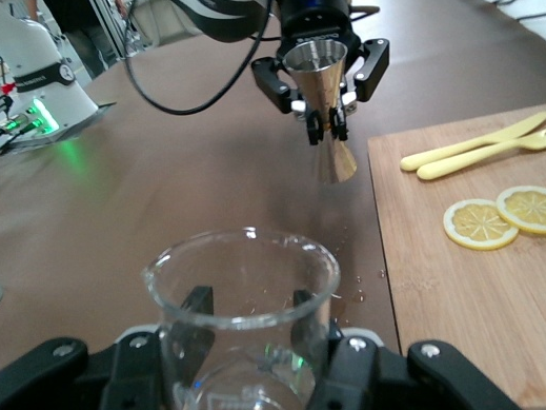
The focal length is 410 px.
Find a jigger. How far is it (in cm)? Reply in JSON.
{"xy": [315, 63], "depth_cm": 31.2}
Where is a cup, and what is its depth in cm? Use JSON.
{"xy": [242, 295], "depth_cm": 14.7}
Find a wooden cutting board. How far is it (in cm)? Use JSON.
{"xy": [527, 308], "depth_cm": 26.6}
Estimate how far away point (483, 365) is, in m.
0.244
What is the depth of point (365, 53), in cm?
35.9
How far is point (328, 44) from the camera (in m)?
0.309
